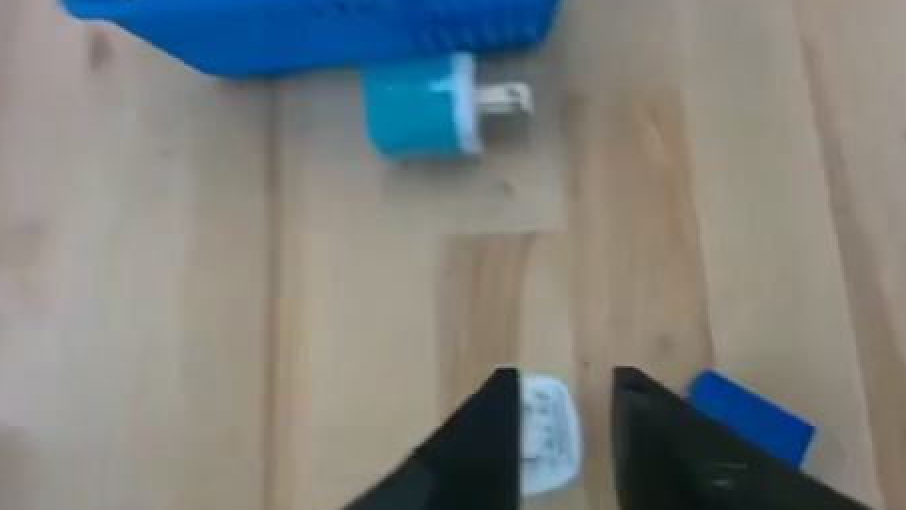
Suppose the cyan adapter at <425, 111> gets packed so it sits right over the blue digital timer at <745, 415>. In the photo, does the cyan adapter at <425, 111> move right or left?
Answer:
right
To place a caption next to the blue digital timer at <745, 415> inside the gap between the blue digital timer at <745, 415> and the gripper, should it sit to the left or right of the blue digital timer at <745, 415>?
Answer:
left
Using screen coordinates where y increases downward, is the dy needed to move a cursor from the cyan adapter at <425, 111> to the white adapter at <547, 439> negative or positive?
Answer:
positive
